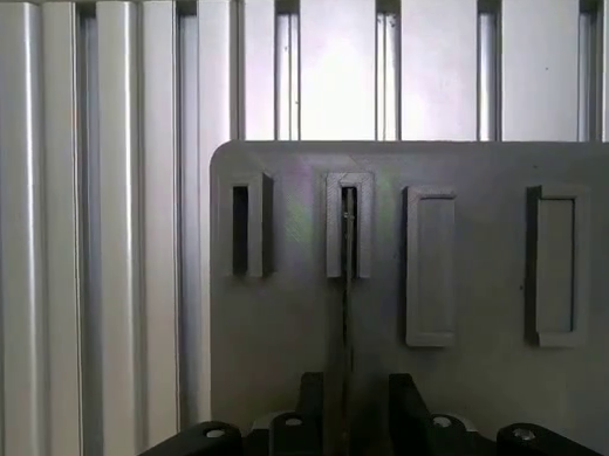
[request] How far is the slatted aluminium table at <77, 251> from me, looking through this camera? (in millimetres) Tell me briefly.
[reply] 186 millimetres.
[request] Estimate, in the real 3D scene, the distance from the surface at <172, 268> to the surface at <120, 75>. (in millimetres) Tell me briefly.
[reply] 80 millimetres or so.
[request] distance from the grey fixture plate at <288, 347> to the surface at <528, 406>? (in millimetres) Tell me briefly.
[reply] Straight line: 94 millimetres.
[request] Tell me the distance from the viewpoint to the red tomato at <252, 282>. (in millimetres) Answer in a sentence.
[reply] The camera can't see the red tomato from here.
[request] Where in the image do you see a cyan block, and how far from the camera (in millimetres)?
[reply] The camera can't see the cyan block from here.
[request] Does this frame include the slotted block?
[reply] Yes.
